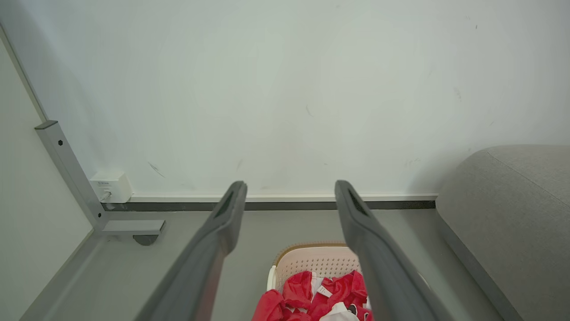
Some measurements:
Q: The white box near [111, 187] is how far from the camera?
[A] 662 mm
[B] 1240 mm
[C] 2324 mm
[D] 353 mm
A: [A] 662 mm
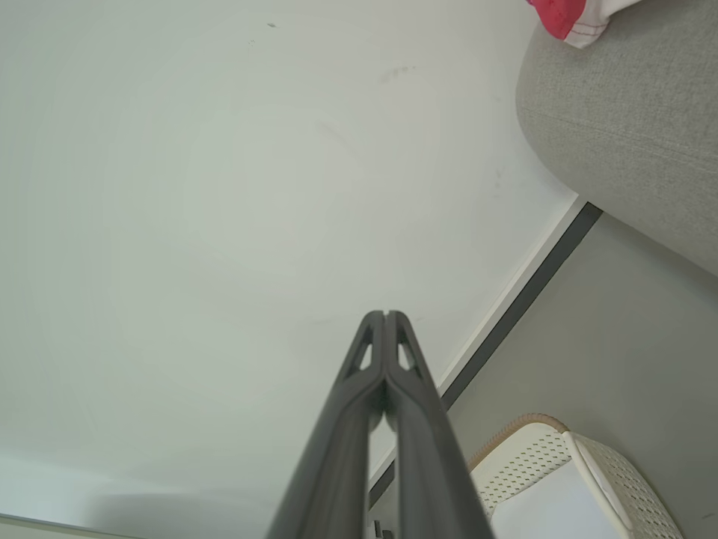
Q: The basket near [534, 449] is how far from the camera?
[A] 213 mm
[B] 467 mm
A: [B] 467 mm
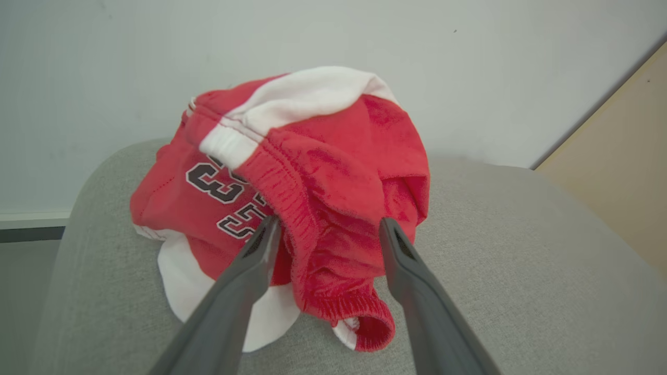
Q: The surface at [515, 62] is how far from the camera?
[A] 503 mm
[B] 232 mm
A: [A] 503 mm
